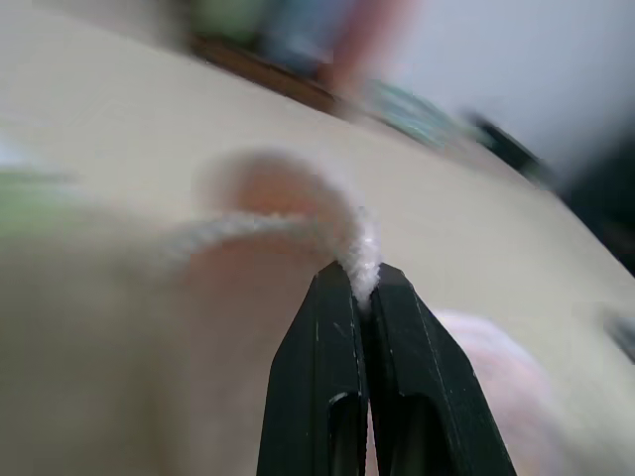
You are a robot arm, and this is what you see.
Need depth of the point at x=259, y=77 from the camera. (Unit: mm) 417
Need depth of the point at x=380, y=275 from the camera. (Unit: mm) 80
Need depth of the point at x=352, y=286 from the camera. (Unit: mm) 78
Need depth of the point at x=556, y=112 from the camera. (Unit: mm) 854
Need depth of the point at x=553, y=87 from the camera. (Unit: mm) 821
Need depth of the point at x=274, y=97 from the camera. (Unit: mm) 421
